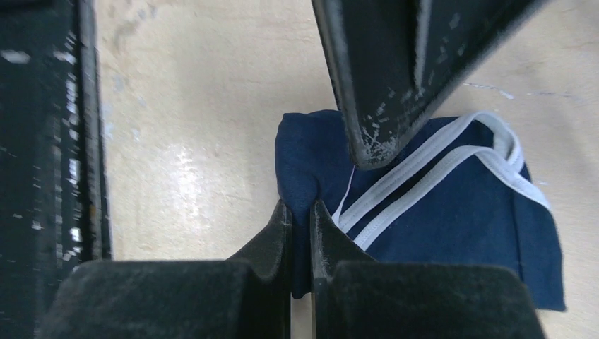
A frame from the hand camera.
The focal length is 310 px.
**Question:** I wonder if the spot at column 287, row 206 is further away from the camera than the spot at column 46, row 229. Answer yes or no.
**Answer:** No.

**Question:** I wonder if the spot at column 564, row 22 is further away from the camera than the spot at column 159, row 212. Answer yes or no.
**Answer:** Yes.

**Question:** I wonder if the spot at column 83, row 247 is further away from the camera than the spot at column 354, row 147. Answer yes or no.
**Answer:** Yes.

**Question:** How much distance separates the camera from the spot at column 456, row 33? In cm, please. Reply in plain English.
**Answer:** Close to 7.7 centimeters.

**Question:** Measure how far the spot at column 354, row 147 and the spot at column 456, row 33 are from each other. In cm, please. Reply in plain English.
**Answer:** Roughly 4.4 centimeters.

